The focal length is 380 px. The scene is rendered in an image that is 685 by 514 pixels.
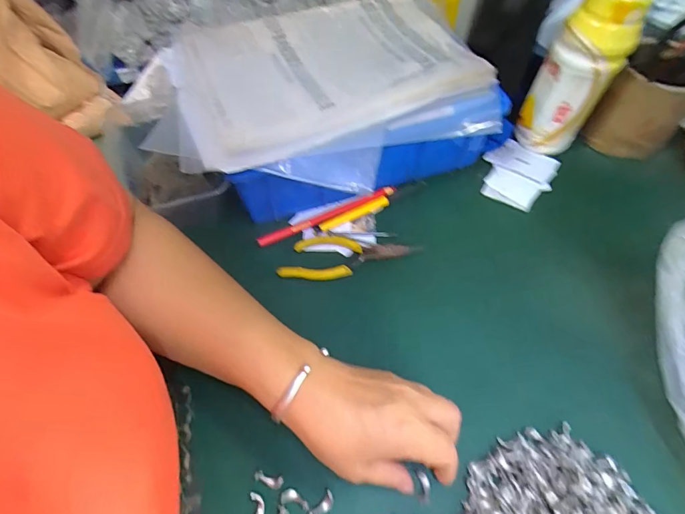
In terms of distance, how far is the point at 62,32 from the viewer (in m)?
1.612

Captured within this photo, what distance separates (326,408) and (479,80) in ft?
1.106

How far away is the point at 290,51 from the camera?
435 mm

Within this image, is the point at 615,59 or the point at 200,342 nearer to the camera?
the point at 200,342

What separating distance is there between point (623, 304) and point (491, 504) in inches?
8.87

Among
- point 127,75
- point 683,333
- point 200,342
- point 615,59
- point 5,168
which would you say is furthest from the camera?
point 127,75

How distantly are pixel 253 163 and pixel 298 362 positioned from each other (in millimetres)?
174

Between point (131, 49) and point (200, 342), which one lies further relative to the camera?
point (131, 49)

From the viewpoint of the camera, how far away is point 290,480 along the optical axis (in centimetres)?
27.6

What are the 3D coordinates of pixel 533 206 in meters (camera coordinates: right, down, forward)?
(0.213, -0.056, 0.422)

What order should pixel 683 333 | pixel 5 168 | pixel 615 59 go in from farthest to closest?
pixel 615 59
pixel 683 333
pixel 5 168

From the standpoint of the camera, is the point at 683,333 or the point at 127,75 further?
the point at 127,75

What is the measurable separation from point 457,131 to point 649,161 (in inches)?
11.03

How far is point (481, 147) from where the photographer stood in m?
0.442

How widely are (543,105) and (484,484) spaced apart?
1.267ft

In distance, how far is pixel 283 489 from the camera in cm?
27.3

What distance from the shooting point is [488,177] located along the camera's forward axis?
0.442m

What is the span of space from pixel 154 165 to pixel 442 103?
0.303 m

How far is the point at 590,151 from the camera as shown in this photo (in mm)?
475

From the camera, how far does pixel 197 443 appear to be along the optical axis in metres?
0.292

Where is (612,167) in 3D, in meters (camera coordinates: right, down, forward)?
(0.336, -0.111, 0.469)

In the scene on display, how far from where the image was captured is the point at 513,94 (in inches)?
17.67

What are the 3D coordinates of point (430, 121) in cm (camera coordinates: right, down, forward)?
(8.8, -13.6, 37.8)
